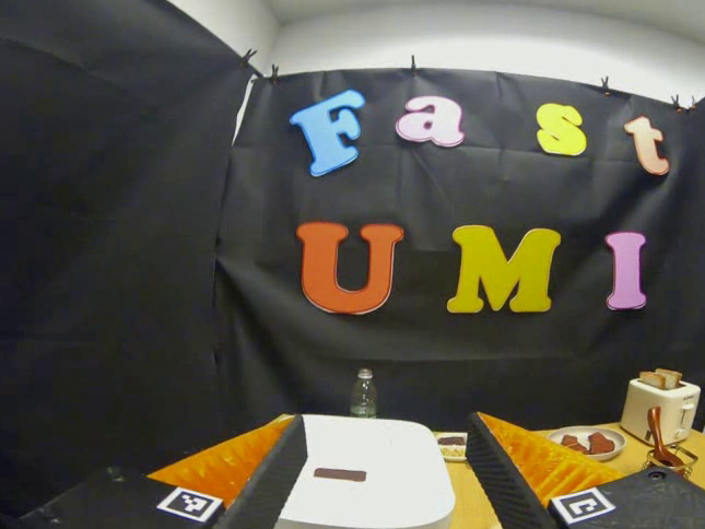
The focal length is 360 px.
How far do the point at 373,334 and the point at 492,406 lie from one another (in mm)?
439

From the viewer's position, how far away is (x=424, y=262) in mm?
988

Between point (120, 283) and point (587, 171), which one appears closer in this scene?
point (120, 283)

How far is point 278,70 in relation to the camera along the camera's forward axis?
3.939 feet

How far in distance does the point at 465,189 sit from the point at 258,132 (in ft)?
2.424

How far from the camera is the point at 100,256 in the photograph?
0.695 meters

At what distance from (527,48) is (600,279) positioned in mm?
1244

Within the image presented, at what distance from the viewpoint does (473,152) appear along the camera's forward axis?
3.238ft

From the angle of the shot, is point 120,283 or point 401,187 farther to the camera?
point 401,187

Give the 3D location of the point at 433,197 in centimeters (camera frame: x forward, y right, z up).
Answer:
(99.9, 23.6, 22.8)

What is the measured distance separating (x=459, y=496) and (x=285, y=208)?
98.5cm

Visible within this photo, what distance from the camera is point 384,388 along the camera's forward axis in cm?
96.6

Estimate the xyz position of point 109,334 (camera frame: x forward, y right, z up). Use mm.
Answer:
(708, -620, -194)

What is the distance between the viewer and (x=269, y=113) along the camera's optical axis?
1.138 meters

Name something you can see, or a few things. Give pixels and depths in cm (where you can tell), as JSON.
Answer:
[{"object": "wire chopstick holder", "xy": [670, 460]}, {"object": "white toaster", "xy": [643, 411], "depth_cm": 53.5}, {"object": "clear bottle", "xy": [361, 395]}, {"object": "white rice cooker", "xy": [357, 516], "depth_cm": 23.0}]

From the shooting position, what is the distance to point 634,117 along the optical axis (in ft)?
2.870

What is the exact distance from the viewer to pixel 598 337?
34.44 inches

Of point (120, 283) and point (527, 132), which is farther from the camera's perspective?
point (527, 132)
